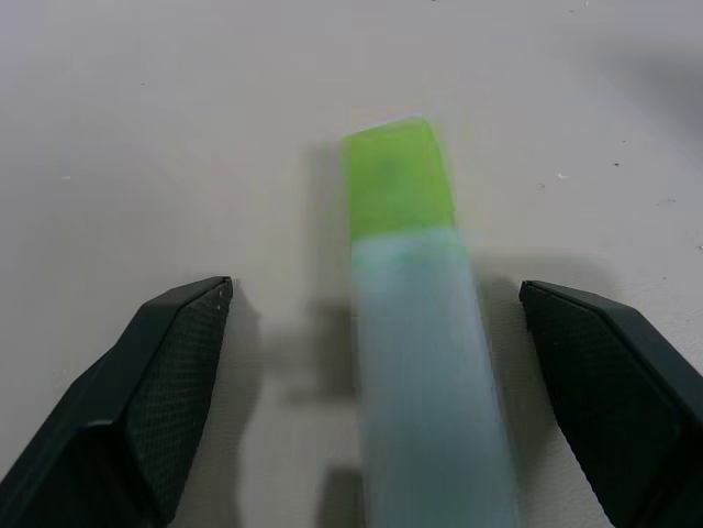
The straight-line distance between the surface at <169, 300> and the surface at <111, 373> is 18 millimeters.
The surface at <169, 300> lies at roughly 77 millimeters from the camera.
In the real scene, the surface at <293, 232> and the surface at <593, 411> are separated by 77 millimeters, point to point.
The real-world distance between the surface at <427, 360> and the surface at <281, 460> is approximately 37 millimeters.
